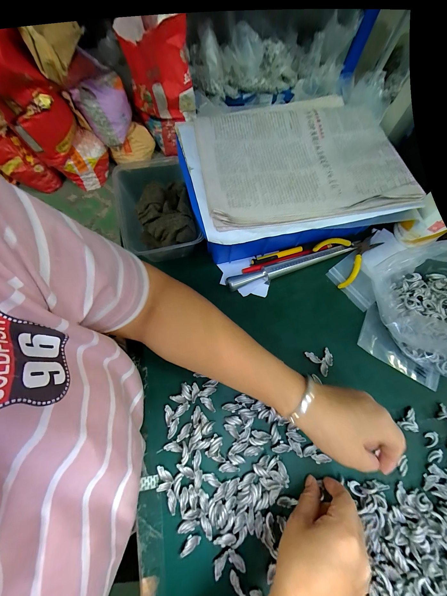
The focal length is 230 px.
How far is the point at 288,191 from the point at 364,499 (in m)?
0.38

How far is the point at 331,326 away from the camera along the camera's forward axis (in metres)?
0.34

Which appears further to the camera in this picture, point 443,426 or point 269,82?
point 269,82

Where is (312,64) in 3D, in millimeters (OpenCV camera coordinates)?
(471, -1232, 1220)

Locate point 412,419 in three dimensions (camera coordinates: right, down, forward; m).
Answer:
(0.245, 0.157, 0.300)

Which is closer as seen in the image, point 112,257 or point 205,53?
point 112,257

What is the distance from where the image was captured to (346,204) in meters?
0.29

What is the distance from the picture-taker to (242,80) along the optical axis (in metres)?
1.22

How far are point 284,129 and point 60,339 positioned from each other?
15.01 inches

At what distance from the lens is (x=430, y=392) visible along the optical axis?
0.32 meters

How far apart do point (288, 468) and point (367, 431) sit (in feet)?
0.40

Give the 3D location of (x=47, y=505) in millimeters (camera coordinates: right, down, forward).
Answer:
(-129, 152, 170)

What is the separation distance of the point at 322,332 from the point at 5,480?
0.35 m

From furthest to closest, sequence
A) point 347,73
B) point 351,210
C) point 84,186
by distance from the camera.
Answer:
point 84,186
point 347,73
point 351,210

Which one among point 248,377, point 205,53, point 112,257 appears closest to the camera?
point 112,257

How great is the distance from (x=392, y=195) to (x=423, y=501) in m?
0.37

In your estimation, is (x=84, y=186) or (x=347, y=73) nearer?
(x=347, y=73)

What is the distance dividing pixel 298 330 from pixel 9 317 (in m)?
0.32

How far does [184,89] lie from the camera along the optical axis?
4.702 feet

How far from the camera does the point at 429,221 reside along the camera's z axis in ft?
1.11

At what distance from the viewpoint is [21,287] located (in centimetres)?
13.4

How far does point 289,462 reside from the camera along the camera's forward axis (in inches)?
11.15

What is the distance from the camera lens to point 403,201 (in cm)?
29.3
